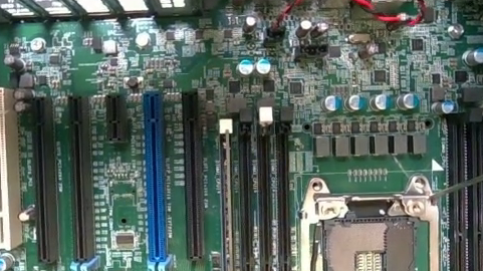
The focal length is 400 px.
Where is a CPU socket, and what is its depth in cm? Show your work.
Position in the image: (374, 263)
Endpoints: (298, 263), (440, 260)
Span in the image = √((440 - 298)² + (263 - 260)²) = 142 px
True span ≈ 7.8 cm
Distance = focal length · true span / span in the image = 400 · 7.8 / 142 = 22.0 cm
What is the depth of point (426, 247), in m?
0.217
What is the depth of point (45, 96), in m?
0.212
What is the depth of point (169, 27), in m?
0.218
